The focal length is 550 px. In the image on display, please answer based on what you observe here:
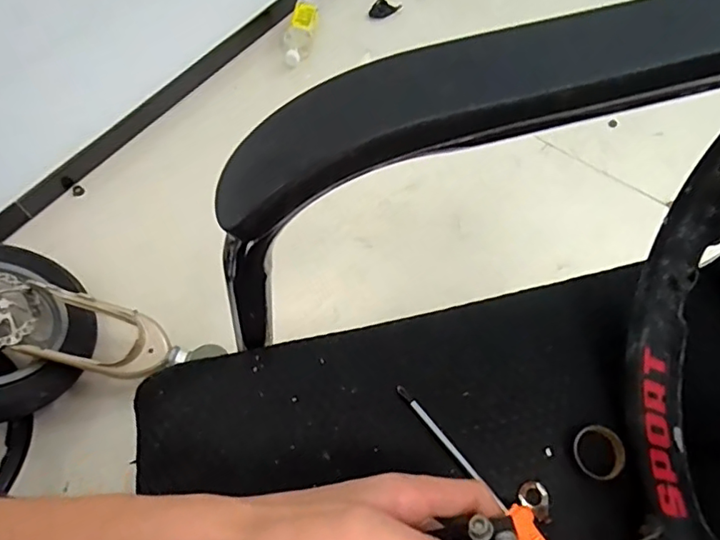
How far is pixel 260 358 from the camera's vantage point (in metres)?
0.385

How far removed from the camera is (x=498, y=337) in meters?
0.392

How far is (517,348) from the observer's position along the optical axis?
388 millimetres

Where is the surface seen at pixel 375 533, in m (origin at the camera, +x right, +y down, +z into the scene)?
(0.006, 0.103, 0.216)

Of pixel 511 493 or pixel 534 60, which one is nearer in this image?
pixel 534 60

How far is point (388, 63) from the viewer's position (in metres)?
0.237

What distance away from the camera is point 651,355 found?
342 millimetres

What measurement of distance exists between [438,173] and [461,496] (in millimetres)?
753

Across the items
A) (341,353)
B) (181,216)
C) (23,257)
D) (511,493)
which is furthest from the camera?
(181,216)

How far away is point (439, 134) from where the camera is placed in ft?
0.753

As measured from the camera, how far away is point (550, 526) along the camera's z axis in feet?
1.102

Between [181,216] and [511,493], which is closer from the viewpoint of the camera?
[511,493]

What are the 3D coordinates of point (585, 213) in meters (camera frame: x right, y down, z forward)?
(0.414, -0.103, 1.015)

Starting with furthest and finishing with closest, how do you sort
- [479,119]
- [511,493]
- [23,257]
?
[23,257]
[511,493]
[479,119]

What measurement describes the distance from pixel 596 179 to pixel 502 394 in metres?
0.790

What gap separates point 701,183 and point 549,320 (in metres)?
0.136

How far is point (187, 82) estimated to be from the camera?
112.0 centimetres

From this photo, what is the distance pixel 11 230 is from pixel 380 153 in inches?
38.29

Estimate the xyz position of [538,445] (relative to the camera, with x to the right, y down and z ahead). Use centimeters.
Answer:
(11.5, 11.3, 35.5)

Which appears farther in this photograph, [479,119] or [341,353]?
[341,353]

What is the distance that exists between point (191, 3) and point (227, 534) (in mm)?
1067

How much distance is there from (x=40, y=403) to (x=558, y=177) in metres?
0.930

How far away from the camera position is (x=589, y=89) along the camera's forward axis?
0.231 metres
